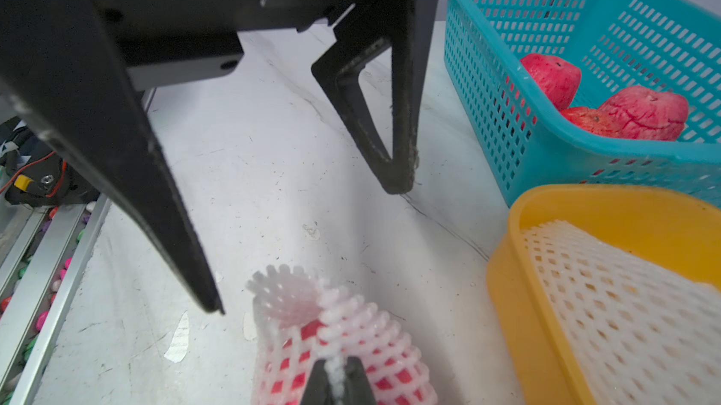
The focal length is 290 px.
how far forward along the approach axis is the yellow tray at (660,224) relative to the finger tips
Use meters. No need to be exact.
approximately 0.12 metres
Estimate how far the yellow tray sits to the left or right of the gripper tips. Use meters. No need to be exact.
right 0.24 metres
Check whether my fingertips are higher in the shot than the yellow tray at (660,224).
no
